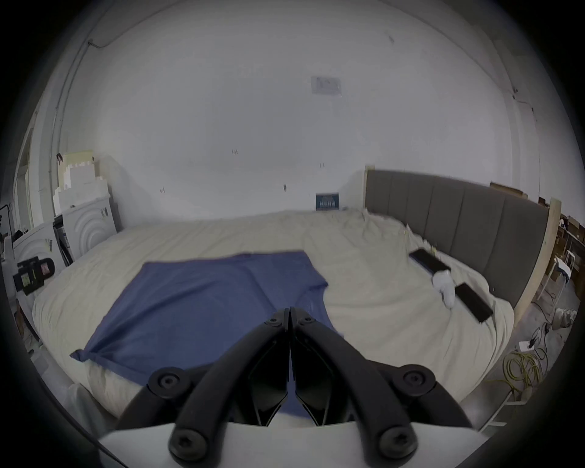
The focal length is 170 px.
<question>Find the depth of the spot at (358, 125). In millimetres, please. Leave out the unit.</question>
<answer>1062</answer>
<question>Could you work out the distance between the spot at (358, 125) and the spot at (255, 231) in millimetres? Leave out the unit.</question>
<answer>1059</answer>
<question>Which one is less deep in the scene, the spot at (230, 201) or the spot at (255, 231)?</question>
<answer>spot at (255, 231)</answer>
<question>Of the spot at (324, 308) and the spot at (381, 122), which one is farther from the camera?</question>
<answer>spot at (381, 122)</answer>
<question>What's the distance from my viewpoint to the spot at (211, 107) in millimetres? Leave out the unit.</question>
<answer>929</answer>
